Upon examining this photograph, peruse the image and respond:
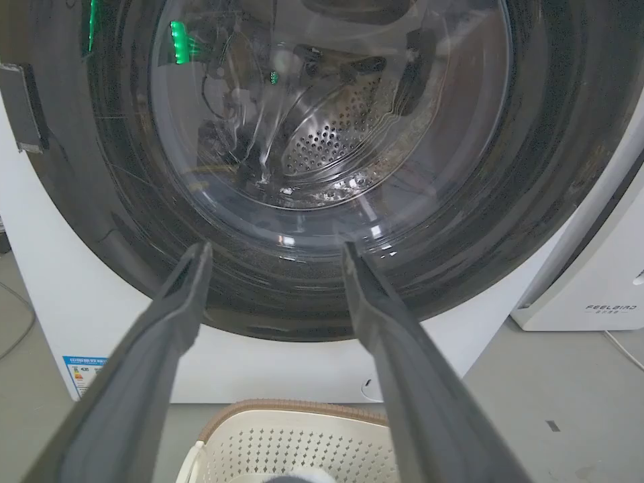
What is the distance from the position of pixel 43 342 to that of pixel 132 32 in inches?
23.62

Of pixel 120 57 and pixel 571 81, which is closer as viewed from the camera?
pixel 120 57

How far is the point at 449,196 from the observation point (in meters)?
0.355

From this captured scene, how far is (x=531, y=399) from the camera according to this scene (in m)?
0.672

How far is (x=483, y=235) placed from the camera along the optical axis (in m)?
0.347

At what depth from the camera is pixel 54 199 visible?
24.4cm

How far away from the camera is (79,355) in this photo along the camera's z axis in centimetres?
39.2

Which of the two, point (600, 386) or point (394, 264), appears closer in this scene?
point (394, 264)

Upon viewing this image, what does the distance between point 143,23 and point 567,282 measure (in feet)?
2.790

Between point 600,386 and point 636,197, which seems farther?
point 600,386

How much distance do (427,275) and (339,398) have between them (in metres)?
0.287

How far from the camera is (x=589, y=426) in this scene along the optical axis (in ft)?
2.105

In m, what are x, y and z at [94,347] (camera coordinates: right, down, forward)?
(-0.293, 0.137, 0.386)

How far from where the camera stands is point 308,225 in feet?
1.211

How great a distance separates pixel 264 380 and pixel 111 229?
1.028 feet

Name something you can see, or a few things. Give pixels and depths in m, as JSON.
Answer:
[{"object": "door", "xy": [320, 133], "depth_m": 0.335}]

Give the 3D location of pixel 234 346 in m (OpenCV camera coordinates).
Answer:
(-0.117, 0.139, 0.425)

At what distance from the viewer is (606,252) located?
67.6 cm
